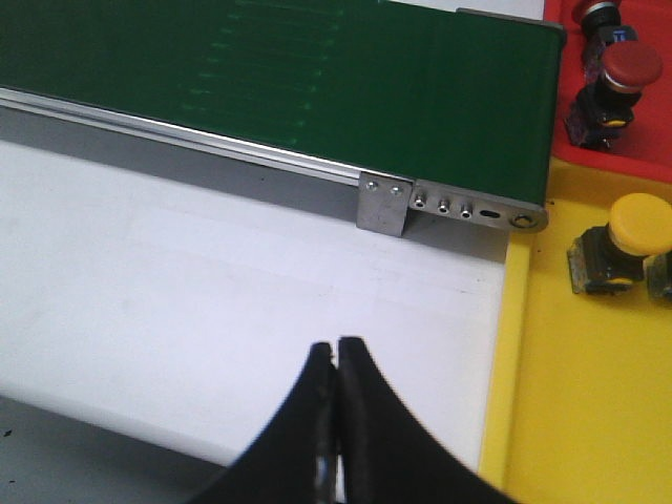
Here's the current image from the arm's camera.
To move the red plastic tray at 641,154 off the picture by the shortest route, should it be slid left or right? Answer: Right.
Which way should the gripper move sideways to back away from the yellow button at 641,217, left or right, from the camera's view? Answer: Left.
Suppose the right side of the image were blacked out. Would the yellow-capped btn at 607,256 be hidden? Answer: Yes.
